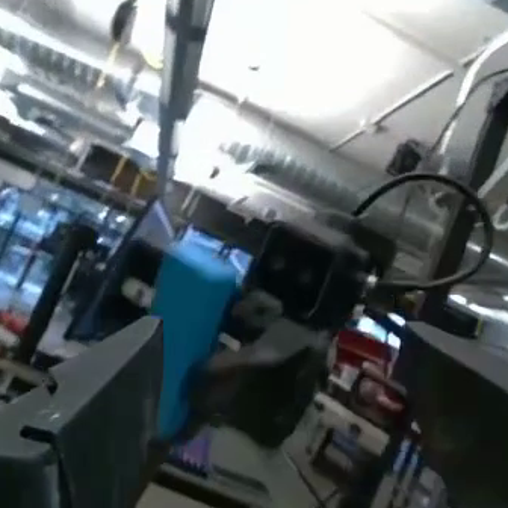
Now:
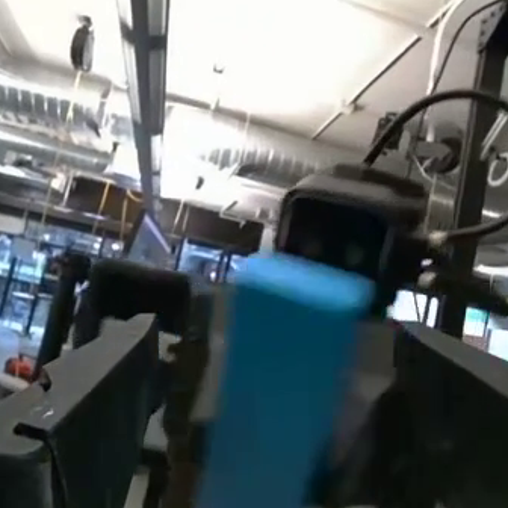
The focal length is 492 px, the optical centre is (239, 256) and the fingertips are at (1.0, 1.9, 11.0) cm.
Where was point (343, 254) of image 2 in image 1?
[298, 274]
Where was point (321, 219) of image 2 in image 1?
[288, 246]
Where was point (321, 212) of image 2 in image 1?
[290, 241]
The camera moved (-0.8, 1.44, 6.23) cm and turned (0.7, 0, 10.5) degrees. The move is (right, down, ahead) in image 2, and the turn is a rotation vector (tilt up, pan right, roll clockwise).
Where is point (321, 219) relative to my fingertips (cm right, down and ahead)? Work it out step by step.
Match in image 1: (288, 246)
Lens distortion: small
Without the rotation = (288, 246) rotated by (-0.7, 0, -10.5) degrees = (286, 243)
Shift in x = 286 - 321 = -35 px
Pixels from centre = 286 - 239 = 47 px
Depth = (focal length × move right - pixels from centre × move ahead) / shift = (492 × (-0.8) - 47 × 6.23) / (-35) = (-393.6 - 292.81) / (-35) = -686.41 / (-35) = 19.6 cm
Right of the camera = (x - centre x) × depth / focal length = (321 - 239) × 19.6 / 492 = 3.3 cm
Down from the camera = (y - centre y) × depth / focal length = (219 - 256) × 19.6 / 492 = -1.5 cm
Offset = (right, down, depth) - fingertips = (3.3, -1.5, 19.6) - (1.0, 1.9, 11.0) = (2.3, -3.4, 8.6) cm
Between the fingers? no
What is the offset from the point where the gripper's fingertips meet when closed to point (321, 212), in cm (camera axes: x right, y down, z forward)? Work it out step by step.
Match in image 1: (290, 241)
Lens distortion: small
Without the rotation = (290, 241) rotated by (-0.7, 0, -10.5) degrees = (287, 238)
Shift in x = 287 - 321 = -34 px
Pixels from centre = 287 - 239 = 48 px
Depth = (focal length × move right - pixels from centre × move ahead) / shift = (492 × (-0.8) - 48 × 6.23) / (-34) = (-393.6 - 299.04) / (-34) = -692.64 / (-34) = 20.4 cm
Right of the camera = (x - centre x) × depth / focal length = (321 - 239) × 20.4 / 492 = 3.4 cm
Down from the camera = (y - centre y) × depth / focal length = (212 - 256) × 20.4 / 492 = -1.8 cm
Offset = (right, down, depth) - fingertips = (3.4, -1.8, 20.4) - (1.0, 1.9, 11.0) = (2.4, -3.7, 9.4) cm
Between the fingers? no
